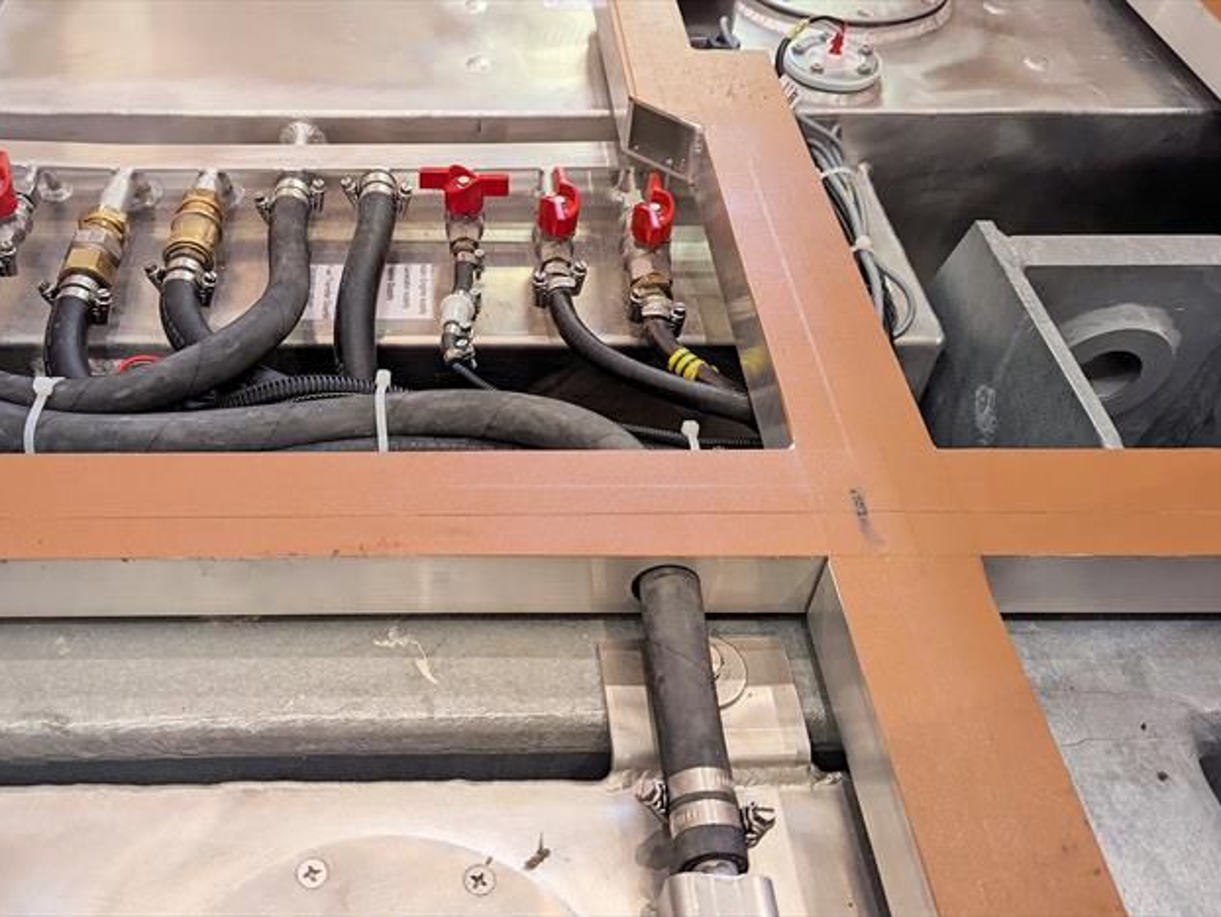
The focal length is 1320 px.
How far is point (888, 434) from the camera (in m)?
0.677
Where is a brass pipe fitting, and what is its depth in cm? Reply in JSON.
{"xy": [93, 260], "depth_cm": 83.2}
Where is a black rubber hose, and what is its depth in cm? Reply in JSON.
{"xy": [144, 429], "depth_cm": 71.6}
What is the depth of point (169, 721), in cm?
62.6
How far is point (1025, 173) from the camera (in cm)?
100.1
